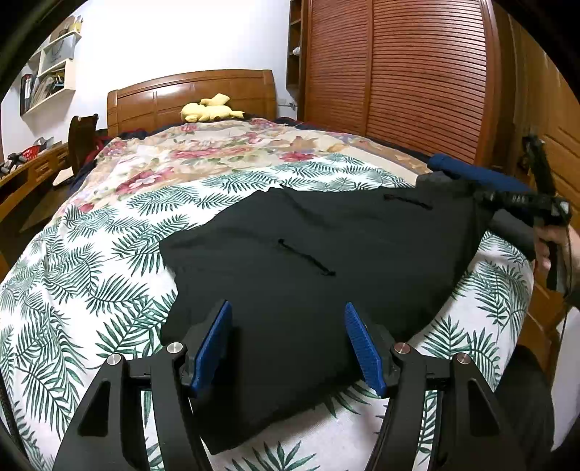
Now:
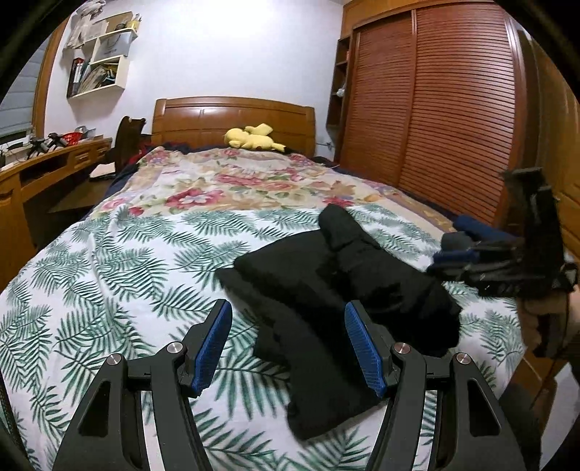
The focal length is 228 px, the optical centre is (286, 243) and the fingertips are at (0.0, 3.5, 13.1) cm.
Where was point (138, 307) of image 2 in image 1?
[74, 306]
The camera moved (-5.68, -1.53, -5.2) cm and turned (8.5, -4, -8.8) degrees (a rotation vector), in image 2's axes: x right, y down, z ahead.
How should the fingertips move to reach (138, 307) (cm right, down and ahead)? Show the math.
In image 1: (74, 306)
Lens distortion: too large to triangulate
Depth by eye ≈ 21.8 cm
Right of the camera ≈ -17.3 cm
Down from the camera ≈ 7.4 cm
Offset = (right, down, depth) − fingertips = (-17.3, 7.4, 21.8) − (0.0, 3.5, 13.1) = (-17.3, 3.9, 8.7) cm
Between the fingers? no
